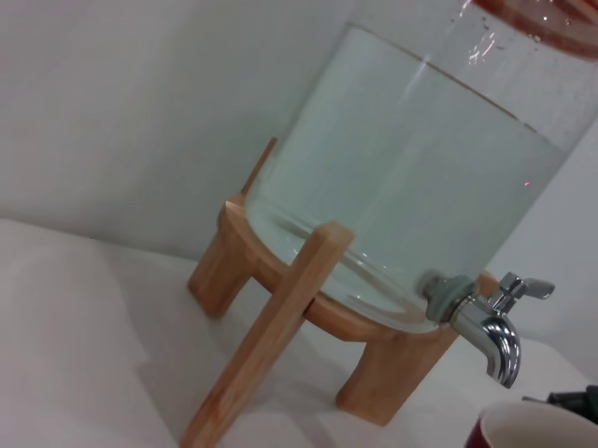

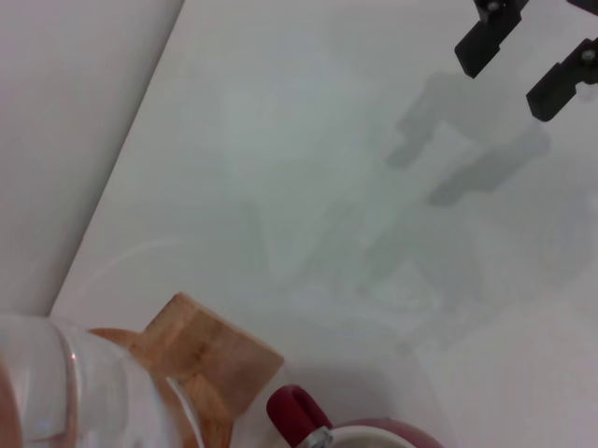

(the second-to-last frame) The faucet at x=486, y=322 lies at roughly twenty-nine centimetres from the camera.
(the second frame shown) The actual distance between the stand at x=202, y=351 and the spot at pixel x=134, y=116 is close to twenty-nine centimetres.
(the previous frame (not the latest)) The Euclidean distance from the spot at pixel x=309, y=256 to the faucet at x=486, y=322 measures eleven centimetres.
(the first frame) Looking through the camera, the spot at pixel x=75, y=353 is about thirty-two centimetres away.
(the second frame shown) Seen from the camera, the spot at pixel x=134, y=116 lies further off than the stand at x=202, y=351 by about twenty-three centimetres.
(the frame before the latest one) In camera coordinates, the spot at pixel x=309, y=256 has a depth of twenty-six centimetres.
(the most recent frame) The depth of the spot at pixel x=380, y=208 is thirty-seven centimetres.
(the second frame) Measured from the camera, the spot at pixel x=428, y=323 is thirty-four centimetres away.
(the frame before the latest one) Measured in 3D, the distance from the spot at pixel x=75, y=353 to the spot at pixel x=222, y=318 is thirteen centimetres.
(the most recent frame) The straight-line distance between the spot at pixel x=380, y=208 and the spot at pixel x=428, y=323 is eight centimetres.
